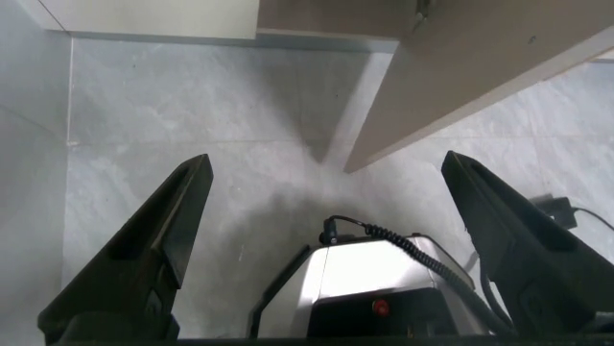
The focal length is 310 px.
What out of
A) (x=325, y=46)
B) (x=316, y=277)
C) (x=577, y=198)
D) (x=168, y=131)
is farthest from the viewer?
(x=577, y=198)

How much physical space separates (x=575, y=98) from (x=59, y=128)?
1.573 meters

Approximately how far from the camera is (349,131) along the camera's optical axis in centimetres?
88.3

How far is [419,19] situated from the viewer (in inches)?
29.69

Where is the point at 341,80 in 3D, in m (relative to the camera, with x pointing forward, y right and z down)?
(0.905, 0.108, -0.279)

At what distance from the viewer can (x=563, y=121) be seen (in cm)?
106.9

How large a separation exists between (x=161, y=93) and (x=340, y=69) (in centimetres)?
48.9

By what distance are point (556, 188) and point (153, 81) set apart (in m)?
1.253

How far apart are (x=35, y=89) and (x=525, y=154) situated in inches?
51.46

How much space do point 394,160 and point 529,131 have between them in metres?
0.518

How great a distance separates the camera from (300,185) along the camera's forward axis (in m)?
0.826

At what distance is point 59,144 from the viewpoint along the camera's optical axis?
0.684 m

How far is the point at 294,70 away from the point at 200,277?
1.942ft

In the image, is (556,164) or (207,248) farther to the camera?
(556,164)

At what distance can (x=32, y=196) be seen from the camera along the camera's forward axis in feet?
1.944

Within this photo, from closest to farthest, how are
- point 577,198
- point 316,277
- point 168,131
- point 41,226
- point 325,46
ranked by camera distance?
point 316,277 → point 41,226 → point 168,131 → point 325,46 → point 577,198

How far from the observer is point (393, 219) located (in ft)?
2.846

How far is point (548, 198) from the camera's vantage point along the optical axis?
983mm

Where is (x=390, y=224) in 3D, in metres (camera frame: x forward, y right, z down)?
(0.858, 0.239, 0.129)

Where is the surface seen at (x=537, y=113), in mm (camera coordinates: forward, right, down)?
(1049, 795, -214)

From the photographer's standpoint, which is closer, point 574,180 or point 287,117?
point 287,117

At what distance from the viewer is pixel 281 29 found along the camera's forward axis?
2.368 ft

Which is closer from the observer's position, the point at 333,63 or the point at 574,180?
the point at 333,63
